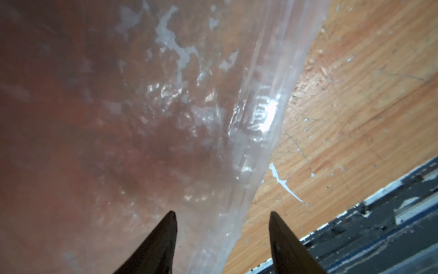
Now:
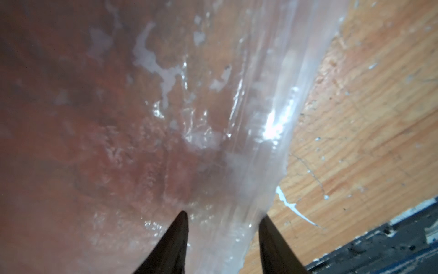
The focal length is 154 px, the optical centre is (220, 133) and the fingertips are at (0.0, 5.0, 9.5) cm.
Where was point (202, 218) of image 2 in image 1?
[202, 195]
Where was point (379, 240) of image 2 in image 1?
[356, 220]
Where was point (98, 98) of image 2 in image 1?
[119, 68]
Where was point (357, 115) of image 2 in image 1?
[338, 101]
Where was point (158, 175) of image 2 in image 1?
[165, 148]
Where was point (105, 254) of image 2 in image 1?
[104, 232]
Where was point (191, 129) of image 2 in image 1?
[200, 104]
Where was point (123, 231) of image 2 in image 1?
[122, 207]
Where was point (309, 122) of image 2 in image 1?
[300, 104]
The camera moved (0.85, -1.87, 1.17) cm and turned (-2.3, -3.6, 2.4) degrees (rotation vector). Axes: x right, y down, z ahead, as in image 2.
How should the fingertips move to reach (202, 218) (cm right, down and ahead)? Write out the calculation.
In image 1: (202, 195)
Lens distortion: small
Corrected for the turn = (202, 195) rotated by (2.3, 3.6, -2.4) degrees = (214, 188)
Parallax in y = 188 - 218 = -30 px
Pixels from centre = 188 - 133 = 55 px
Depth = (focal length * move down - pixels from centre * move ahead) / parallax = (154 * (-1.87) - 55 * 1.17) / (-30) = (-287.98 - 64.35) / (-30) = -352.33 / (-30) = 11.7 cm
Right of the camera: about -1.4 cm
Down from the camera: about 6.1 cm
From the fingertips = (right, down, depth) - fingertips = (-1.4, 6.1, 11.7) - (0.0, 5.0, 9.5) = (-1.4, 1.1, 2.2) cm
Between the fingers? no
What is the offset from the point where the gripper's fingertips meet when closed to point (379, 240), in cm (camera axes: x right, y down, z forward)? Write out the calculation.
In image 1: (356, 220)
Lens distortion: small
Corrected for the turn = (356, 220) rotated by (2.3, 3.6, -2.4) degrees = (375, 211)
Parallax in y = 211 - 240 = -29 px
Pixels from centre = 211 - 133 = 78 px
Depth = (focal length * move down - pixels from centre * move ahead) / parallax = (154 * (-1.87) - 78 * 1.17) / (-29) = (-287.98 - 91.26) / (-29) = -379.24 / (-29) = 13.1 cm
Right of the camera: about 13.6 cm
Down from the camera: about 8.6 cm
From the fingertips = (right, down, depth) - fingertips = (13.6, 8.6, 13.1) - (0.0, 5.0, 9.5) = (13.6, 3.6, 3.6) cm
Between the fingers? no
